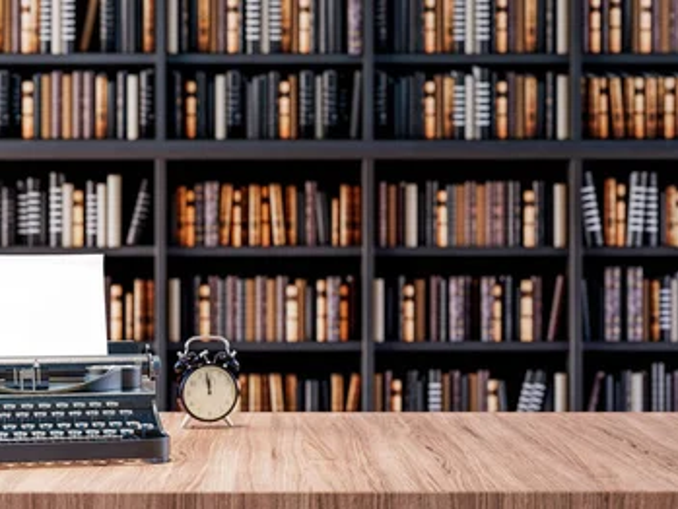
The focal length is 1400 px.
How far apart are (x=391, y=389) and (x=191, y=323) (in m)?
0.71

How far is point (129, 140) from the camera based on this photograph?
4.62 metres

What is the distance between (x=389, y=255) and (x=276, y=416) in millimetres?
2291

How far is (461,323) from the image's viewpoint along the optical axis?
4757 millimetres

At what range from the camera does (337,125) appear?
4728 mm

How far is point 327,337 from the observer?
474cm

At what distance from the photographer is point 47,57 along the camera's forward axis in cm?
466

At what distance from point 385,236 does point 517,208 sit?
18.0 inches

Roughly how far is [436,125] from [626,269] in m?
0.82

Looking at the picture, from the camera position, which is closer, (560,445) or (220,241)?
(560,445)

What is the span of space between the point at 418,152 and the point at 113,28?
3.65 ft

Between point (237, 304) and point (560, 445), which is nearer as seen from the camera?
point (560, 445)

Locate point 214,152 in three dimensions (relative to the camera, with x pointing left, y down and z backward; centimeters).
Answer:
(41, -34, -461)

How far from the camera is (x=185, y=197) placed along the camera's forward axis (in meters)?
4.70

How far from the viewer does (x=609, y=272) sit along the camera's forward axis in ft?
15.7

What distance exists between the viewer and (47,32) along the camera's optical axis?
4.66m

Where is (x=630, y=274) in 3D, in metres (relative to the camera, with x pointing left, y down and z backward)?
(-0.99, 0.07, -4.80)

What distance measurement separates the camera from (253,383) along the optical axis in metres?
4.75

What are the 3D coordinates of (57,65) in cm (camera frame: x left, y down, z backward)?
(97, -65, -479)

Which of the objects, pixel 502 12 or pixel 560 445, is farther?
pixel 502 12

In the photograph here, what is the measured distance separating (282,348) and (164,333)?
401 millimetres
